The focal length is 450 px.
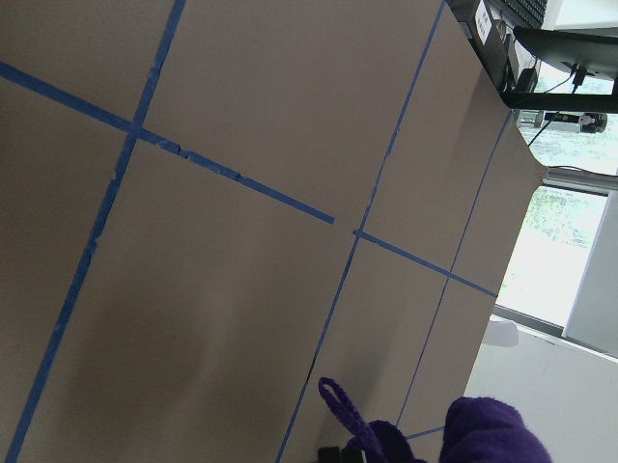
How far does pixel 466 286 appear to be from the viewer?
3.653ft

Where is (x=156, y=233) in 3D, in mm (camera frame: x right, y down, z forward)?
(-149, 0, 440)

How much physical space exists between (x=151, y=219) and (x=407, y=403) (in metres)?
0.80

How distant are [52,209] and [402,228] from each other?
1.884ft

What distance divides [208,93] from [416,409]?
0.91 meters

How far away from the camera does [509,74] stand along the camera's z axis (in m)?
1.14

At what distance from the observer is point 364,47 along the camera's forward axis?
1.976ft

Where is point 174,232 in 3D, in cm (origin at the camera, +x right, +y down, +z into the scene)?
(-13.7, -0.1, 45.4)

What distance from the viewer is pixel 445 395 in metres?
1.20

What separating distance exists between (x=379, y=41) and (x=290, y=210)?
0.27 metres

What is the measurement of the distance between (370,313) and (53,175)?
1.848 feet

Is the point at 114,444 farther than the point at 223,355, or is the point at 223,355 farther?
the point at 223,355

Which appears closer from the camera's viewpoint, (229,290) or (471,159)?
(229,290)

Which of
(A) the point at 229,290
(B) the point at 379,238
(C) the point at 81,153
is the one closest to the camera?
(C) the point at 81,153

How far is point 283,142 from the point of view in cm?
53.5

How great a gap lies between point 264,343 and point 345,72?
37.4cm

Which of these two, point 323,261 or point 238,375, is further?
point 323,261

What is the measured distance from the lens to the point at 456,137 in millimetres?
870

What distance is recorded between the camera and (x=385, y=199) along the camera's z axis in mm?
735

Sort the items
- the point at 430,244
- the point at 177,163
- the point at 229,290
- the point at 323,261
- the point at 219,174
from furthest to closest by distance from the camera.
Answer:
the point at 430,244 → the point at 323,261 → the point at 229,290 → the point at 219,174 → the point at 177,163

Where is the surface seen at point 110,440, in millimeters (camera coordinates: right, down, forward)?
(-203, 210, 456)

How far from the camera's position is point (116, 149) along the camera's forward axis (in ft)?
1.28

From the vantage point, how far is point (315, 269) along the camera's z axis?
643mm
